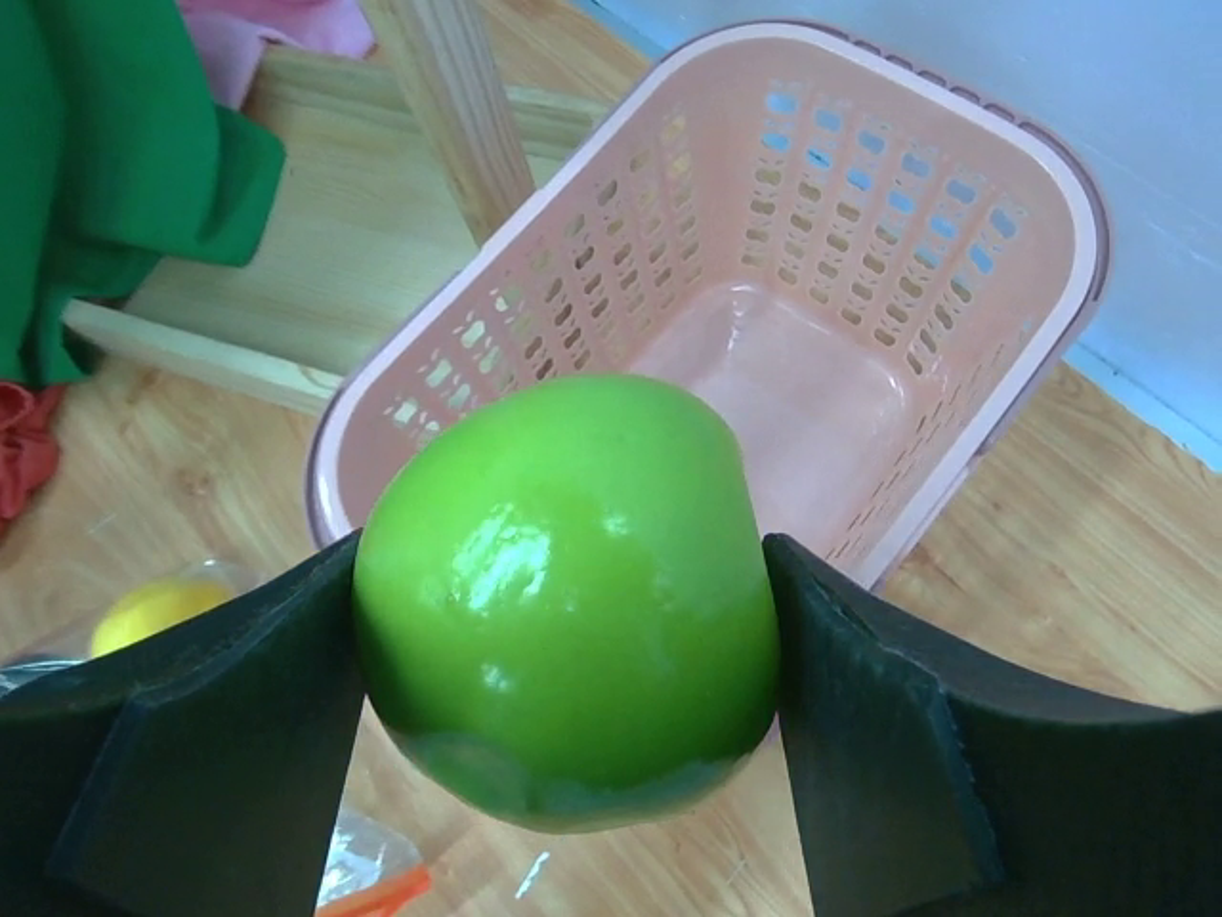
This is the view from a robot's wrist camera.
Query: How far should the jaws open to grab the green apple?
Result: Approximately 67 mm
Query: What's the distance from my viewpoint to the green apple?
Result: Approximately 105 mm
